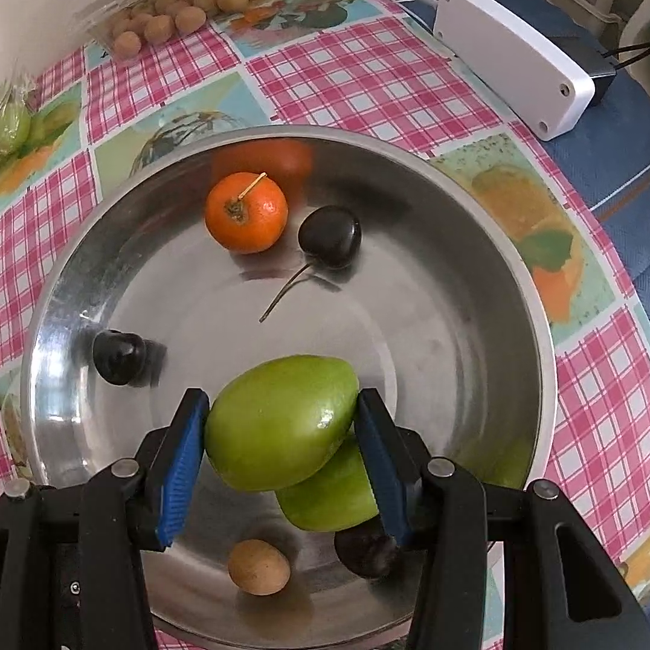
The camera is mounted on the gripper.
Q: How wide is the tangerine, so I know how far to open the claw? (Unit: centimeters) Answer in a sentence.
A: From the image, the width of the tangerine is estimated at 3.7cm.
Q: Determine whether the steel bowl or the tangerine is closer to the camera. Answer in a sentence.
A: Of the steel bowl and the tangerine, the shallower in depth is the steel bowl.
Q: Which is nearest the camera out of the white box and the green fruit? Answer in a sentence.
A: Of the white box and the green fruit, the one in front from the camera's view is the green fruit.
